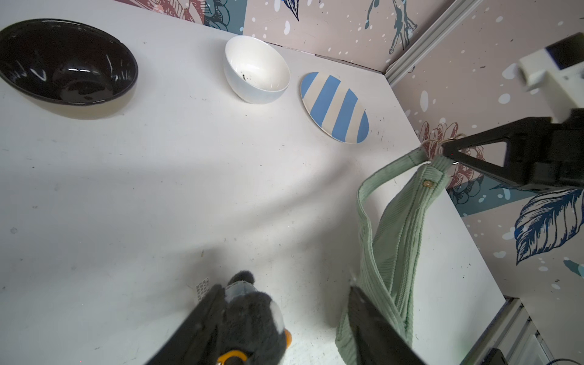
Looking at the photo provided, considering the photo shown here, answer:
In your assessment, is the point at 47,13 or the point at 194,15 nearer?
the point at 47,13

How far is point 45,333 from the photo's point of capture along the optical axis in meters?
0.176

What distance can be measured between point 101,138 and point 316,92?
0.409 metres

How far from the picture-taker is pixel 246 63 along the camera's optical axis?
38.9 centimetres

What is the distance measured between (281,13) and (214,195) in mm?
459

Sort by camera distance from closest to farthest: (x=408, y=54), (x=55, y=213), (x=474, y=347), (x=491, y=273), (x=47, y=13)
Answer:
1. (x=55, y=213)
2. (x=47, y=13)
3. (x=474, y=347)
4. (x=491, y=273)
5. (x=408, y=54)

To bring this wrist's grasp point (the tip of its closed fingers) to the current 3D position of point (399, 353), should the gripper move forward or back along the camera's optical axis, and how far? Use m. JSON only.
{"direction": "back", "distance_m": 0.034}

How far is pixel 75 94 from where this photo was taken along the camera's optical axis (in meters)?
0.244

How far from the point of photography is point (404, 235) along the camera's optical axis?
263mm

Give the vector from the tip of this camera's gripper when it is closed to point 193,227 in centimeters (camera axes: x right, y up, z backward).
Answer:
(-12.1, -0.8, -16.6)

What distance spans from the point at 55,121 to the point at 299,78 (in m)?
0.424

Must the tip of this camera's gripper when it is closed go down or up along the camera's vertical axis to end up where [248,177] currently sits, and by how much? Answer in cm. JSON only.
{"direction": "up", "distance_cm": 5.1}

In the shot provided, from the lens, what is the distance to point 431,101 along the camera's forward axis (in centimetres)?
68.1

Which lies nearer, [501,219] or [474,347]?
[474,347]

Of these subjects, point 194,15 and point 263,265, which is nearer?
point 263,265

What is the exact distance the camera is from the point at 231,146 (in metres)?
0.333

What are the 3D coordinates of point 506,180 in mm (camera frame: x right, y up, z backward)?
(236, -3, -221)

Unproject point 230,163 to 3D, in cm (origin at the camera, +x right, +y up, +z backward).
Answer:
(-9.1, 2.2, -32.0)

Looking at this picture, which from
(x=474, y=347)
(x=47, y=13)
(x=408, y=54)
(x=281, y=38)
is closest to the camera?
(x=47, y=13)

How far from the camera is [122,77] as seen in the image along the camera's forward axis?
0.843ft

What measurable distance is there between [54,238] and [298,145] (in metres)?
0.341

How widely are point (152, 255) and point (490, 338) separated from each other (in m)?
0.650

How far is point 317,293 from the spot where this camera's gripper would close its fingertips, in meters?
0.235

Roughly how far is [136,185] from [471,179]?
0.812 m

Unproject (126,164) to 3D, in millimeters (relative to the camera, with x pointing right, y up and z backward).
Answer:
(-202, 16, -255)

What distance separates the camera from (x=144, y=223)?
24.0cm

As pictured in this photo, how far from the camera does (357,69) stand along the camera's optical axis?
655mm
